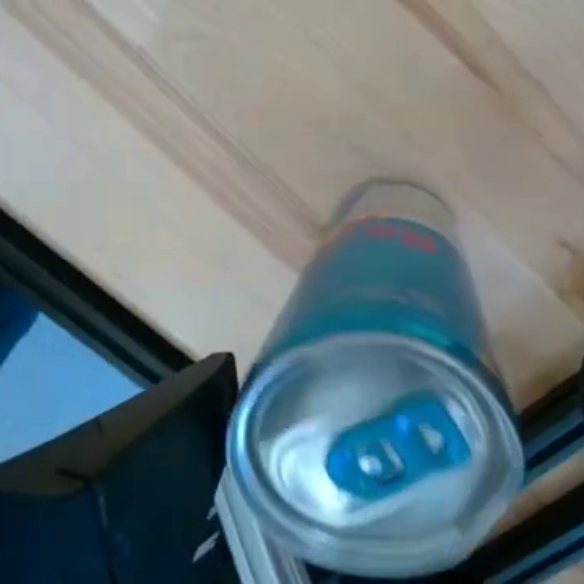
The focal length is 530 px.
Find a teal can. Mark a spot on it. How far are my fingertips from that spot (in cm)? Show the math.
Where the fingertips would meet: at (414, 382), depth ≈ 10.9 cm
Teal can: at (383, 398), depth ≈ 8.5 cm
Ahead = object depth - fingertip depth = 8.5 - 10.9 = -2.4 cm
Right of the fingertips ≈ -0.7 cm
Down from the fingertips ≈ -0.1 cm
Distance = √(ahead² + right² + down²) = √((-2.4)² + (-0.7)² + (-0.1)²) = 2.5 cm
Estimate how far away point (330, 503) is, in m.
0.089
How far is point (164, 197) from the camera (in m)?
0.221
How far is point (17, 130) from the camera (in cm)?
21.4
